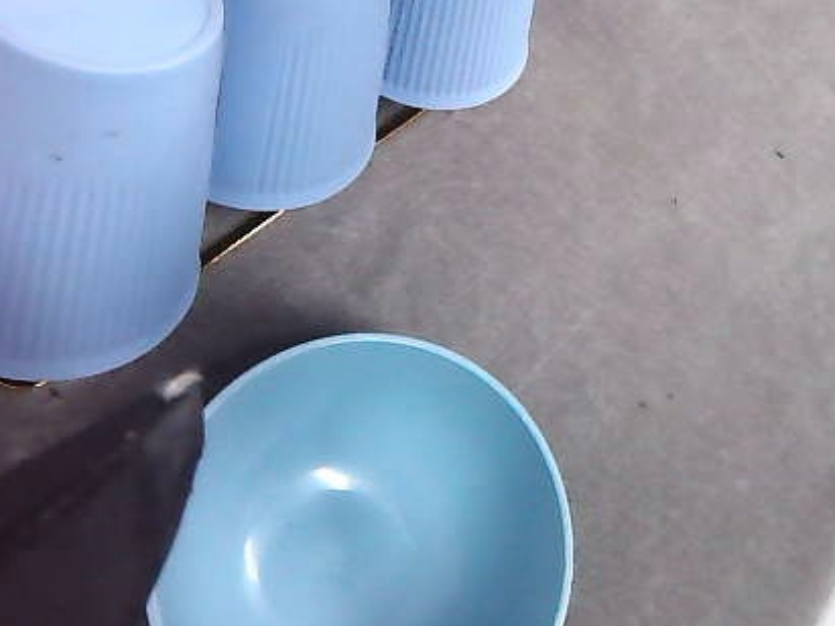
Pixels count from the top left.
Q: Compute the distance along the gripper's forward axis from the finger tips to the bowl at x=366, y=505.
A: About 14.8 cm
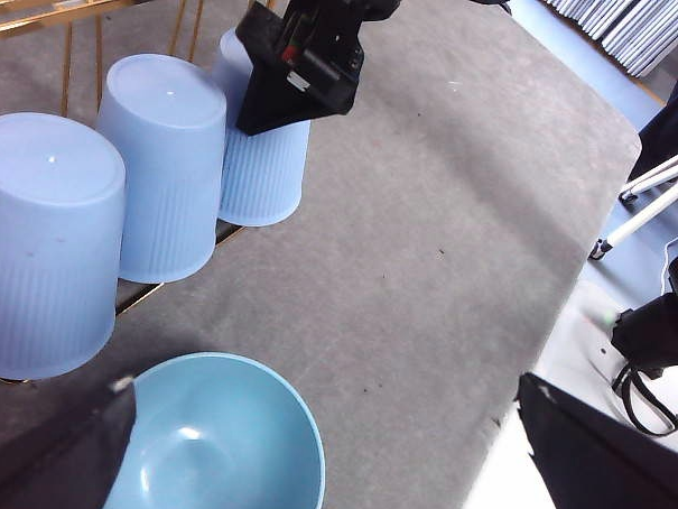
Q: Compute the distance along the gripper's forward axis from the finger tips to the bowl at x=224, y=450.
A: About 14.6 cm
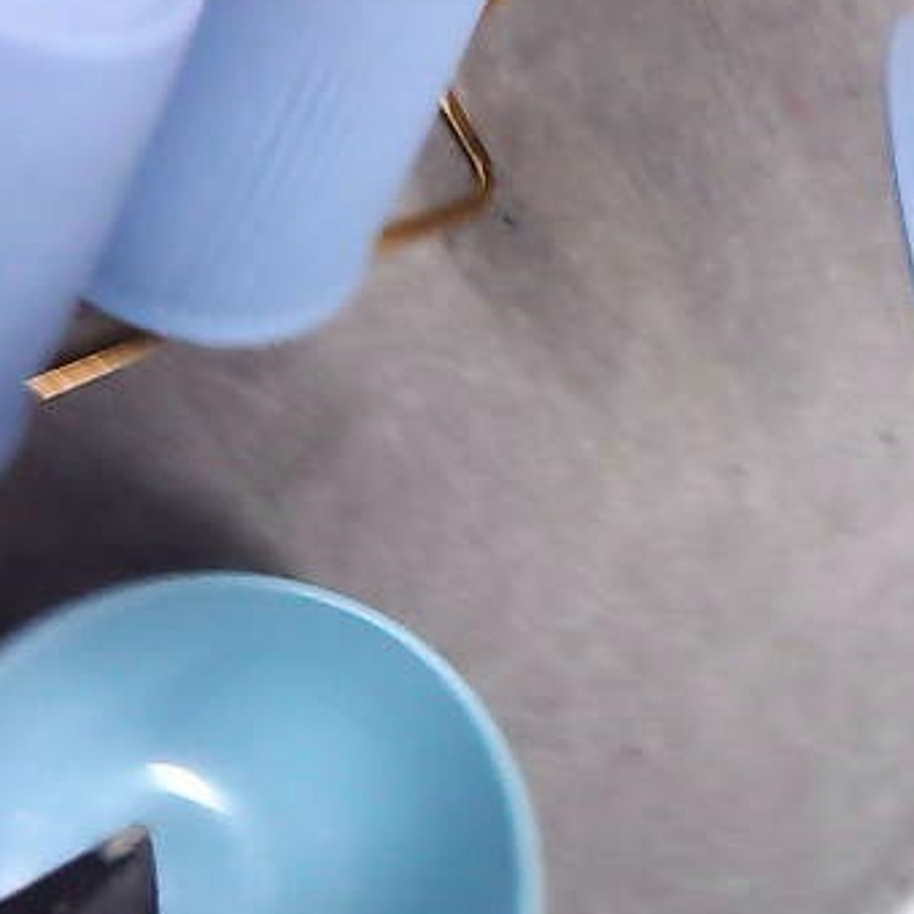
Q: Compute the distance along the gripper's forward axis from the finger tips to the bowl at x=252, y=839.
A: About 12.4 cm
